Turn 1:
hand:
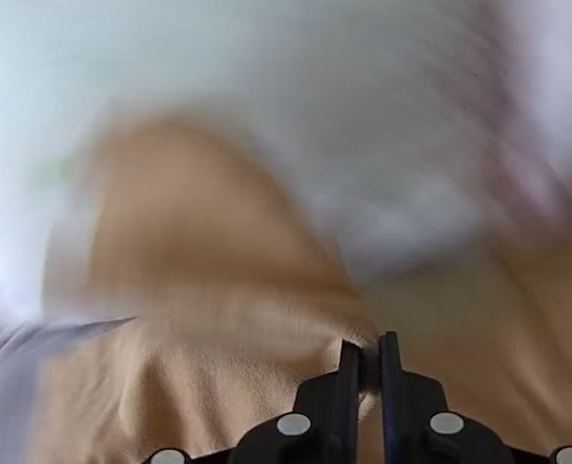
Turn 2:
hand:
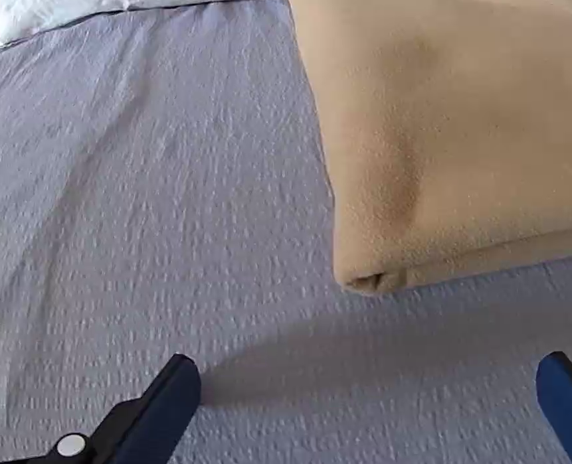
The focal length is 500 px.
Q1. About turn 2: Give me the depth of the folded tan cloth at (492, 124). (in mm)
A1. 177 mm.

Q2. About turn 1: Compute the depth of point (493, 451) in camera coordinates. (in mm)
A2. 63 mm.

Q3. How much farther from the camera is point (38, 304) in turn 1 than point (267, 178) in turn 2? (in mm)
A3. 111 mm.

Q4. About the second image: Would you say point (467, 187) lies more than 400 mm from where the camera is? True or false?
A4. False.

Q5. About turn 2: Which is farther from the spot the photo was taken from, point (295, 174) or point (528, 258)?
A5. Point (295, 174).

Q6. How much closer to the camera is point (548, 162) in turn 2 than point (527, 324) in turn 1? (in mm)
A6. 103 mm.

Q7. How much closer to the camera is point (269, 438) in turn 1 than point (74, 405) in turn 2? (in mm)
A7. 63 mm.

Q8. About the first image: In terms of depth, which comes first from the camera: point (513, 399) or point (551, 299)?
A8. Point (513, 399).

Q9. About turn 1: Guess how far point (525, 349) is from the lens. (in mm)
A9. 249 mm.

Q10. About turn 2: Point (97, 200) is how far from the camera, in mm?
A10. 198 mm.

